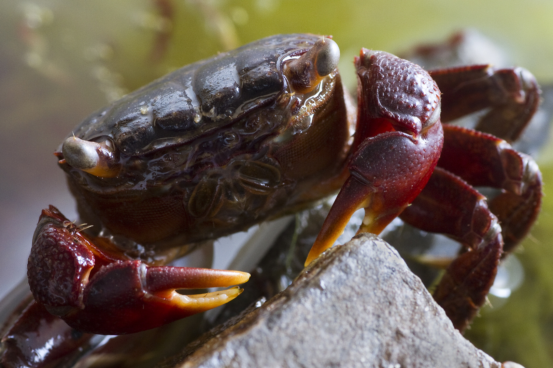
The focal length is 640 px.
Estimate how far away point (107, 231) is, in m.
0.071
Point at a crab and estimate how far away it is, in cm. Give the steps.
Location: (279, 169)
Edges: (39, 219), (523, 127)
Size in the image = √((523 - 39)² + (219 - 127)²) = 493 px
True size ≈ 4.8 cm
Distance from the camera = focal length × true size / size in the image = 640 × 4.8 / 493 = 6.2 cm
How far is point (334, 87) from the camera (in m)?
0.066
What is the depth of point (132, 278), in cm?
5.4
